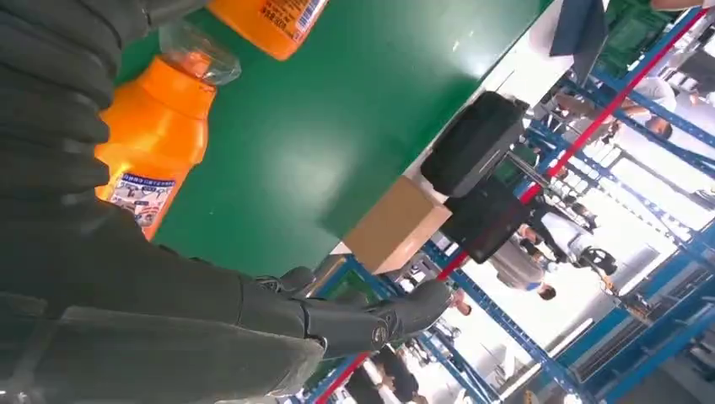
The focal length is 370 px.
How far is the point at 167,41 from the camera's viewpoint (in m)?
0.266

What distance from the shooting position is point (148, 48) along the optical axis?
0.897 feet

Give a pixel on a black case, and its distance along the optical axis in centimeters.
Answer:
(471, 143), 80.7 centimeters

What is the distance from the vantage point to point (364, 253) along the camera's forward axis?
2.727 ft

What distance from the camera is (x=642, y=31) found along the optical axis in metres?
2.370

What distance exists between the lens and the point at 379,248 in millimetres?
818

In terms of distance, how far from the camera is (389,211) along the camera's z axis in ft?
2.700

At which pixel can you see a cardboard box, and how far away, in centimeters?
[396,225], 81.1 centimeters

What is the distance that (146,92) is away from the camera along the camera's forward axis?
26.7 cm

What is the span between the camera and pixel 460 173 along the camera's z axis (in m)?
0.823
